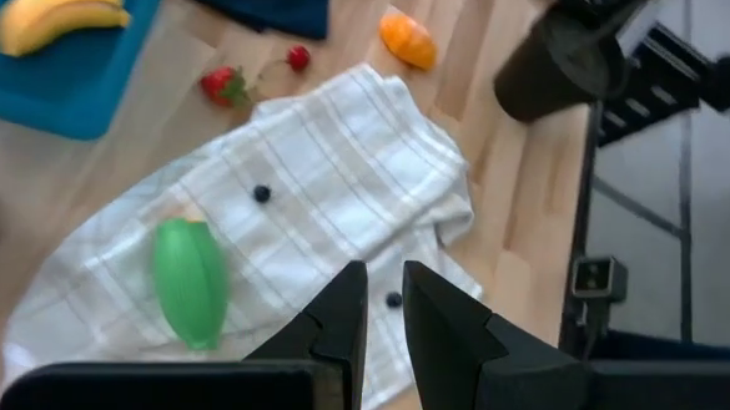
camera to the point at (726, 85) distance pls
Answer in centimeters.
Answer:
67.2 cm.
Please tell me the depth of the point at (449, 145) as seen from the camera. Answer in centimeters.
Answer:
The camera is 42.7 cm from the point at (449, 145).
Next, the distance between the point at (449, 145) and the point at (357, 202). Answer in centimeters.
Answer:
Looks like 12.5 cm.
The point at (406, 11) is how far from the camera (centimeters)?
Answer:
48.6 cm.
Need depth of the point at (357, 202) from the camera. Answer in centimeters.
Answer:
37.4 cm or so.
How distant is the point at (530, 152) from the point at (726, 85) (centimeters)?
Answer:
About 44.0 cm, straight-line.
